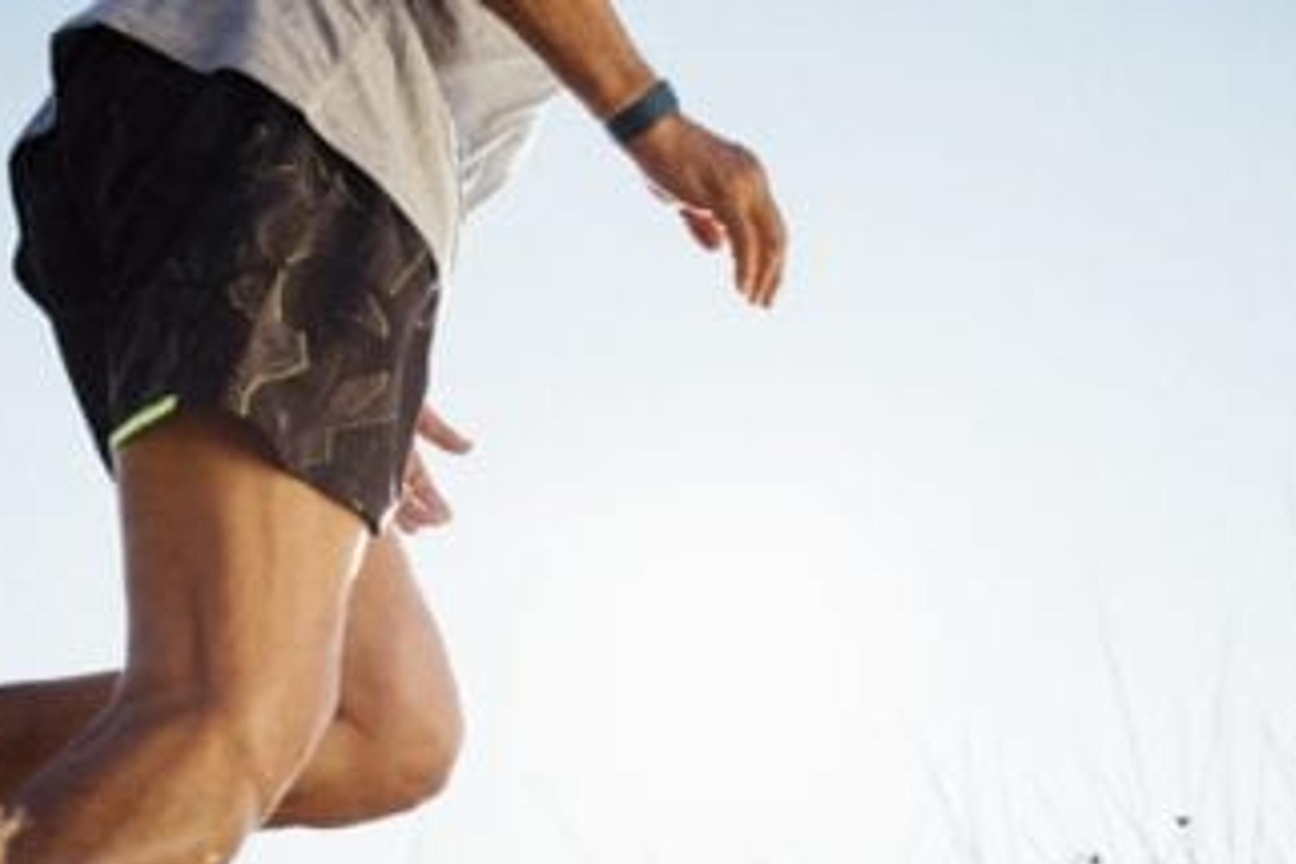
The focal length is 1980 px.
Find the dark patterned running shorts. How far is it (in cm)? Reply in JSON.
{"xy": [224, 269], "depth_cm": 112.9}
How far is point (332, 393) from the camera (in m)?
1.144
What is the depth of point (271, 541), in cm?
110.7
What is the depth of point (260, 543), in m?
1.102
